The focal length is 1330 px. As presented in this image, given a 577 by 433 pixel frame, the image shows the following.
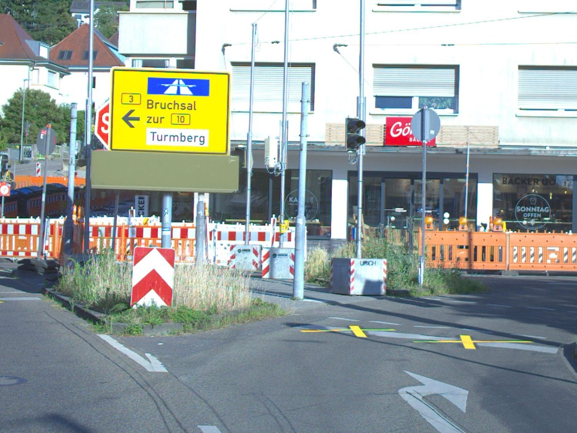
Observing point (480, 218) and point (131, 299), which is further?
point (480, 218)

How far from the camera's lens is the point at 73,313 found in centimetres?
1895

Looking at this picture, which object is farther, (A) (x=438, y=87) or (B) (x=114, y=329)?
(A) (x=438, y=87)

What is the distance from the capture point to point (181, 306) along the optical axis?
16.4 metres

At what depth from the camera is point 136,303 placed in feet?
59.5

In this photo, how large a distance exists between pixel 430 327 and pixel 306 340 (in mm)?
2680

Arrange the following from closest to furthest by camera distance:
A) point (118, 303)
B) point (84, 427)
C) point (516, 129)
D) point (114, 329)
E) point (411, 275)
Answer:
point (84, 427)
point (114, 329)
point (118, 303)
point (411, 275)
point (516, 129)

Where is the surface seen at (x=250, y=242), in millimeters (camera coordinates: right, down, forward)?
(-1019, 678, 35299)

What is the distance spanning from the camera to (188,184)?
61.3 ft

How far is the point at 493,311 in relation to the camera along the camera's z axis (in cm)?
2067

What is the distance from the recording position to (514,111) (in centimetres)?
3806

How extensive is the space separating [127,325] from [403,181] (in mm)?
27902

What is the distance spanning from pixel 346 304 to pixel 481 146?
16489 millimetres

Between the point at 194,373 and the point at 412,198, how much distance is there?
102ft

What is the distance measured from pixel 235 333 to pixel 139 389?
5.18 metres

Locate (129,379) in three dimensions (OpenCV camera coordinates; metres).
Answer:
(-1.42, 1.45, 11.90)

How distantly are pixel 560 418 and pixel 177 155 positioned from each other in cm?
942

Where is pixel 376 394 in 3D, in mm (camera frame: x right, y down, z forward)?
(749, 1509, 11316)

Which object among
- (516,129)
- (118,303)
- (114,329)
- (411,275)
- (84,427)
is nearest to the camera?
(84,427)

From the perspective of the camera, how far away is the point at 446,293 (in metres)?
23.2

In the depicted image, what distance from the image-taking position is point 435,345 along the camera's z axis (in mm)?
15343

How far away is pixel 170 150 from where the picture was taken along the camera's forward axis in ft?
61.4

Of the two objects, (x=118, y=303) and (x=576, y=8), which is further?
(x=576, y=8)
